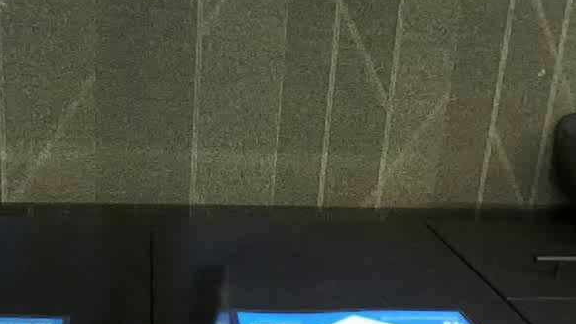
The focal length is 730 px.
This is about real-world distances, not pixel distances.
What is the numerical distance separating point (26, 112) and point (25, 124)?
20 mm

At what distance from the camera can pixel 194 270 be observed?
97.6 cm

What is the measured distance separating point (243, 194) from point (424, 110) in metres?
0.352

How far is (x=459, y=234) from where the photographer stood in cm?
120.9

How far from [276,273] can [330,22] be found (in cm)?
45.9

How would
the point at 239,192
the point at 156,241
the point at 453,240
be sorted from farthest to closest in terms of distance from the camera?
the point at 239,192, the point at 453,240, the point at 156,241

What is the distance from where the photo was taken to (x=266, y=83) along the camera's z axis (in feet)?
4.020

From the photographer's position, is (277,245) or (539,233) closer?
(277,245)

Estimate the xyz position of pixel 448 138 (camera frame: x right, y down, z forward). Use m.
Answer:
(0.288, -0.042, 1.306)

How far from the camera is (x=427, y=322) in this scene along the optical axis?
875 millimetres

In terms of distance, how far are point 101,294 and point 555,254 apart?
699 millimetres

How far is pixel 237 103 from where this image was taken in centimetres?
122.6

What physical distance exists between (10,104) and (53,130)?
76 mm

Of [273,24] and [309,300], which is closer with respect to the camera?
[309,300]

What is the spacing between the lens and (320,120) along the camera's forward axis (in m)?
1.258

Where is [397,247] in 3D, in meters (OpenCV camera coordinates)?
(0.169, 0.133, 1.124)

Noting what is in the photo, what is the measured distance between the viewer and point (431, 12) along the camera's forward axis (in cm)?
124.2

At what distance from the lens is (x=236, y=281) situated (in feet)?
3.118

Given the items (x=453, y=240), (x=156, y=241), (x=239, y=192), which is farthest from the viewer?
(x=239, y=192)

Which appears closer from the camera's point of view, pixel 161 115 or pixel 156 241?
pixel 156 241

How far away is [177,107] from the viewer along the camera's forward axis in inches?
47.59

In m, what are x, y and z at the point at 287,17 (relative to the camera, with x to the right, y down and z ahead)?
(-0.002, -0.237, 1.202)

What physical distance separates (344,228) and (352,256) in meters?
0.124
